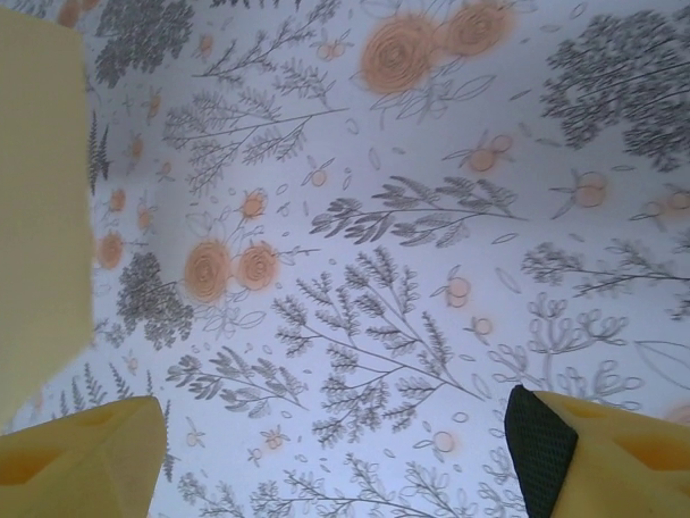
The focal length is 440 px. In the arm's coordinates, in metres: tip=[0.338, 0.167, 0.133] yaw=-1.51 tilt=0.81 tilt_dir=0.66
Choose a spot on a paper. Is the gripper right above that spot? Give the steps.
Paper: at (24, 200)
Where the gripper would land: (477, 370)
Error right in the image ≈ -0.180 m
Error up in the image ≈ 0.082 m
Image right, in the arm's axes = (cos(yaw), sin(yaw)) = (cos(-1.51), sin(-1.51)) = (0.061, -0.998)
Image up, in the arm's axes = (-sin(yaw), cos(yaw)) = (0.998, 0.061)
Move = error right × image right + error up × image up = -0.180 × (0.061, -0.998) + 0.082 × (0.998, 0.061) = (0.071, 0.185) m
Goal = tip + move = (0.338, 0.167) + (0.071, 0.185) = (0.409, 0.352) m
Distance to move = √(0.071² + 0.185²) = 0.198 m
Lined up (within 0.02 m)? 0.198 ≥ 0.02, so no
